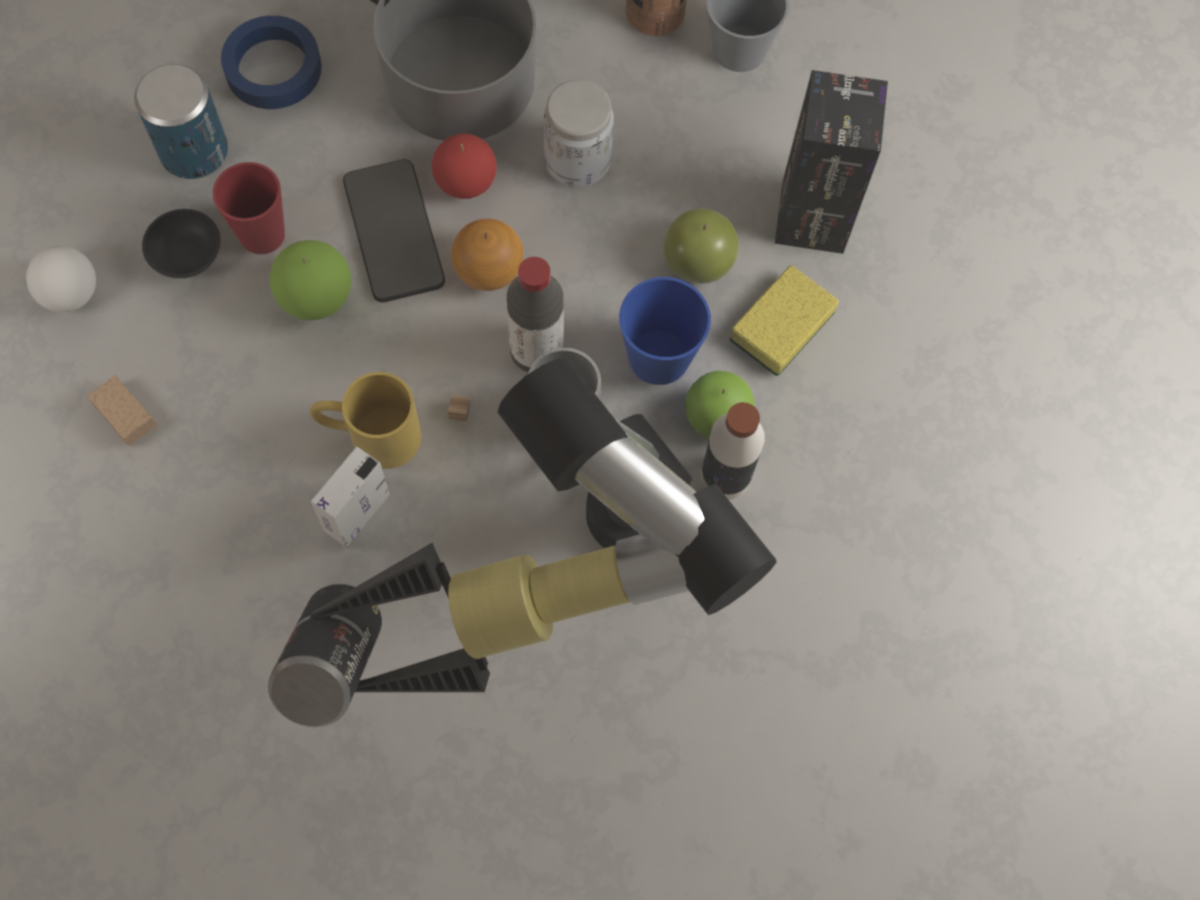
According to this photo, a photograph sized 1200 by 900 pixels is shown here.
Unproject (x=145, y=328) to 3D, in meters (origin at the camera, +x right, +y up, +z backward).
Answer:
(-0.466, 0.124, -1.567)

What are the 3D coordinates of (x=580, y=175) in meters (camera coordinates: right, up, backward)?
(-0.021, 0.289, -1.612)

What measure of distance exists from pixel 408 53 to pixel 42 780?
0.850 m

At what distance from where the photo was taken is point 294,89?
1.647m

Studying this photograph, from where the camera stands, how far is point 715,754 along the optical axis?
56.13 inches

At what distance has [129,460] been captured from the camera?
1515 millimetres

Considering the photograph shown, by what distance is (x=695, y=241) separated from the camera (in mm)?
1542

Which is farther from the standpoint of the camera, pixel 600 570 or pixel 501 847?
pixel 501 847

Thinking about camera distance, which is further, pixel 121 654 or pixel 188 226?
pixel 188 226

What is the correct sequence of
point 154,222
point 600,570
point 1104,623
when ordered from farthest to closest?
point 154,222 → point 1104,623 → point 600,570

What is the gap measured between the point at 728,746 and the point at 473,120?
0.702 metres

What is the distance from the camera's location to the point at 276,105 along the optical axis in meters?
1.659

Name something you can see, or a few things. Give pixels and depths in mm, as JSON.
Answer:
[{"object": "phone", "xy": [393, 230], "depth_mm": 1606}, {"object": "can", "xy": [323, 661], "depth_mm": 1185}]

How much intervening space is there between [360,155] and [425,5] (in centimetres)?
18.6

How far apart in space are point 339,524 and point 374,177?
1.352 ft

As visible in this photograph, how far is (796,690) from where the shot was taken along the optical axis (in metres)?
1.450

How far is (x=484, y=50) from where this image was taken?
1.695 meters

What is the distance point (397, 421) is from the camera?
1.533 meters
